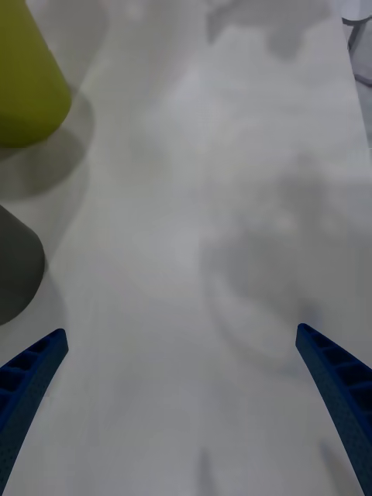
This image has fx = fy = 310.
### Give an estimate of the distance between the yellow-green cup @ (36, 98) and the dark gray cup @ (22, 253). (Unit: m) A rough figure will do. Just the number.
0.23

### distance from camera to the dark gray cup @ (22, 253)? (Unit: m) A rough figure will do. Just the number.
0.36

